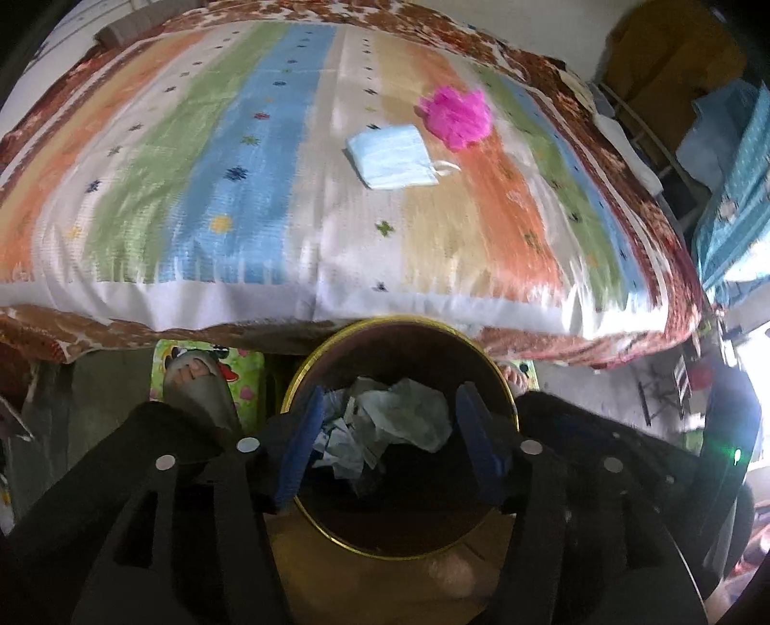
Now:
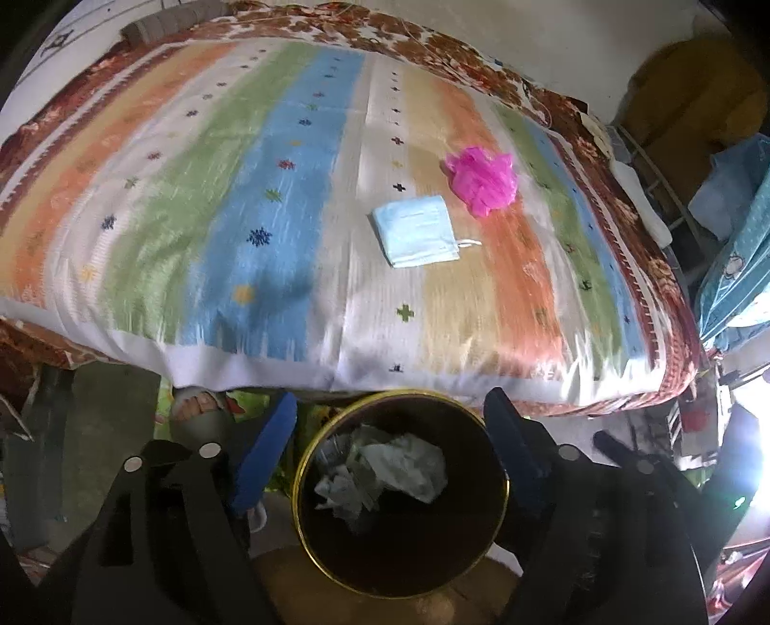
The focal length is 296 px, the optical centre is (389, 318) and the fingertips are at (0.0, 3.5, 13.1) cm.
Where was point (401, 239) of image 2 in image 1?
[376, 163]
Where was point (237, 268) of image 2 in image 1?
[214, 202]
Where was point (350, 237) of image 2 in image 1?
[325, 168]
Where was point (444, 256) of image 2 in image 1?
[422, 179]
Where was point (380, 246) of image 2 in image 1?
[356, 173]
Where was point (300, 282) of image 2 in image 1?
[276, 208]
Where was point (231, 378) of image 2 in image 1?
[210, 311]
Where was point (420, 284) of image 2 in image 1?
[399, 204]
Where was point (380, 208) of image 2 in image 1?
[353, 138]
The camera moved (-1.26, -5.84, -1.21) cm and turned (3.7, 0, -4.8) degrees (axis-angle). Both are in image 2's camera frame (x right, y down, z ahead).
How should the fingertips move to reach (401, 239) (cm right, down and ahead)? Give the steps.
In image 1: (376, 163)
Lens distortion: too large to triangulate
Depth ~ 28.8 cm
Right of the camera ~ 1.2 cm
Down from the camera ~ -7.9 cm
Offset = (right, down, depth) - fingertips = (1.2, -7.9, 28.8) - (0.0, 3.5, 13.1) = (1.2, -11.4, 15.7) cm
Between the fingers? no
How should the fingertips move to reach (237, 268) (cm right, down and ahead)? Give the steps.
In image 1: (214, 202)
Lens distortion: too large to triangulate
Depth ~ 23.6 cm
Right of the camera ~ -13.6 cm
Down from the camera ~ -4.4 cm
Offset = (right, down, depth) - fingertips = (-13.6, -4.4, 23.6) - (0.0, 3.5, 13.1) = (-13.6, -7.9, 10.5) cm
Between the fingers? no
